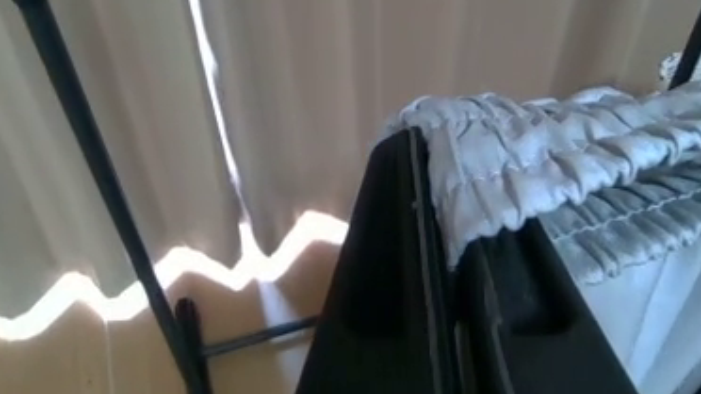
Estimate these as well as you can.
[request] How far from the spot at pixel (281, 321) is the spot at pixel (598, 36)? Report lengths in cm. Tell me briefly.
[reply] Just about 77.4 centimetres.
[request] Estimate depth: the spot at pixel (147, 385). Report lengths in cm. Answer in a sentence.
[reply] The spot at pixel (147, 385) sits about 104.7 centimetres away.
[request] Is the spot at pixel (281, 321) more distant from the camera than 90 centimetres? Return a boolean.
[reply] true
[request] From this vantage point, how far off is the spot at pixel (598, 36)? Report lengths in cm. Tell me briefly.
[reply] Depth: 109.2 centimetres.
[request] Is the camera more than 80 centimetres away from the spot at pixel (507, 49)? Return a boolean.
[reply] true
